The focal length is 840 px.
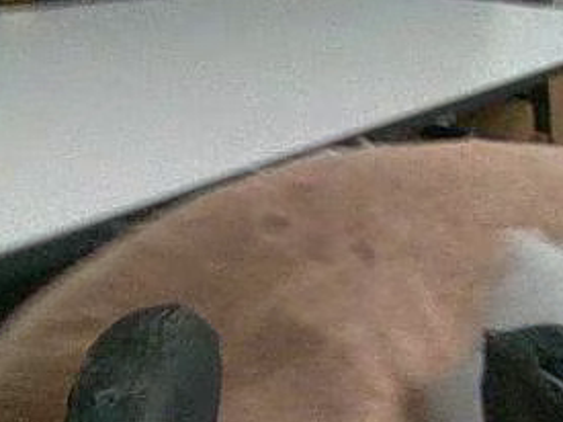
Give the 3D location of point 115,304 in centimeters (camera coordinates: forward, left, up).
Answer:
(37.3, 7.5, -4.2)

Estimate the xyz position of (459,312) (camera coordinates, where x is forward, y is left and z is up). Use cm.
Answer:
(45.7, -9.8, -5.7)

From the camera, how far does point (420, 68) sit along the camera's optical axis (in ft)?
2.813

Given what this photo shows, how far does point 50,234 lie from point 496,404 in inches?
14.83

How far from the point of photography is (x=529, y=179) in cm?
57.1

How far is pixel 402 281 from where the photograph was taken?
44.2cm

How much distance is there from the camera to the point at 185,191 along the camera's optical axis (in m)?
0.505

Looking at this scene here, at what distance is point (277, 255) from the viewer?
1.375ft

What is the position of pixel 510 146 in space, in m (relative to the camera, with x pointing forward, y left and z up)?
(0.620, -0.169, 0.046)

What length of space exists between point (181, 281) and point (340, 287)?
0.268 feet

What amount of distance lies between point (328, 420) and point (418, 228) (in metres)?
0.152

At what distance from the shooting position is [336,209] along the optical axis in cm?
46.5

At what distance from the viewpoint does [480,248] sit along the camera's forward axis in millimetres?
492

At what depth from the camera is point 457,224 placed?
19.51 inches

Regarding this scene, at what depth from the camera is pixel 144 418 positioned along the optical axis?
7.0cm
